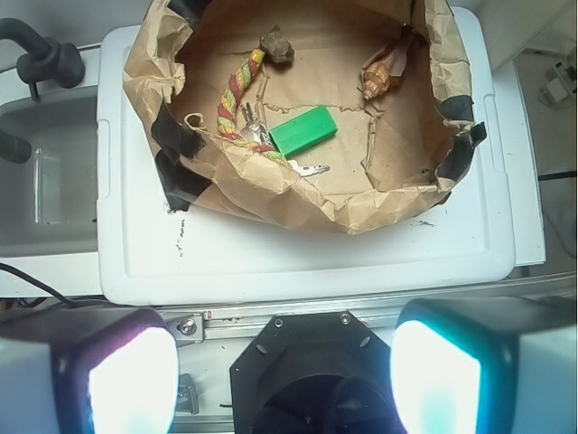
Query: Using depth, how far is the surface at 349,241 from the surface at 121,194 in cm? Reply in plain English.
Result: The distance from the surface at 349,241 to the surface at 121,194 is 22.8 cm.
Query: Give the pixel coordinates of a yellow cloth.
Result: No yellow cloth in view, so I can't say.
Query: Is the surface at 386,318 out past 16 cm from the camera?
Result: Yes
